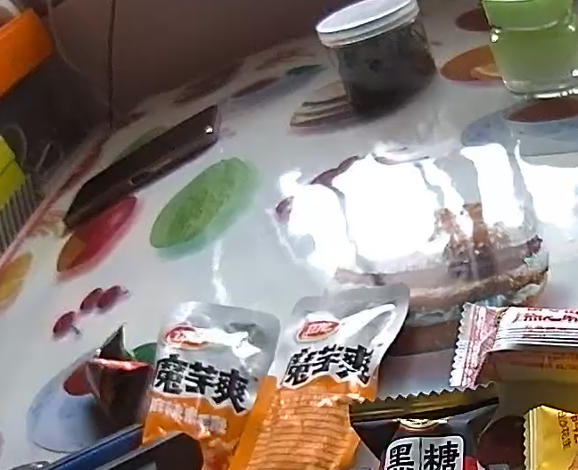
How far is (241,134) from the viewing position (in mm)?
429

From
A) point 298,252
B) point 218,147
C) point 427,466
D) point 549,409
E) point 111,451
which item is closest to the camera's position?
point 427,466

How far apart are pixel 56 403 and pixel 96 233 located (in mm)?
176

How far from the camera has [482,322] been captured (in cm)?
16.7

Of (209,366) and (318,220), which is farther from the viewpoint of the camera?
(318,220)

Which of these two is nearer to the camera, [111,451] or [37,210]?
[111,451]

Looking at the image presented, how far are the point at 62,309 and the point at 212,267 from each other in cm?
13.6

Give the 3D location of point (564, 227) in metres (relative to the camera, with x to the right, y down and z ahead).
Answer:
(0.107, -0.006, 0.198)

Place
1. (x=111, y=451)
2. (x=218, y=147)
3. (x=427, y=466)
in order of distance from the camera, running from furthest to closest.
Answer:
(x=218, y=147) → (x=111, y=451) → (x=427, y=466)

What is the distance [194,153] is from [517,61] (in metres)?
0.260

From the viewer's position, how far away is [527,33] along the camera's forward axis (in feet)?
0.881

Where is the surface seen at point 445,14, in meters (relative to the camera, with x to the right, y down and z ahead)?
(0.132, -0.209, 0.468)

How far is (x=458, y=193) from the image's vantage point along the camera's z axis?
0.245 metres

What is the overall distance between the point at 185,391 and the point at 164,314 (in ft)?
0.325

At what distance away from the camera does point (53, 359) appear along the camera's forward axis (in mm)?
315

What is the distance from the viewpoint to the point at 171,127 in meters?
0.506

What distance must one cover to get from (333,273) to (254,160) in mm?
156

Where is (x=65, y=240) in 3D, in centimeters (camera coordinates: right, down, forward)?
(-19.8, -0.3, 45.7)

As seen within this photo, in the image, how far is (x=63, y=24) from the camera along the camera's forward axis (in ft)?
2.239

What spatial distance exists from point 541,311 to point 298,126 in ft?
0.874

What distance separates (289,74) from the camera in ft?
1.647

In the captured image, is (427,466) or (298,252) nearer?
(427,466)

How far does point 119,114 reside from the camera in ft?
2.347
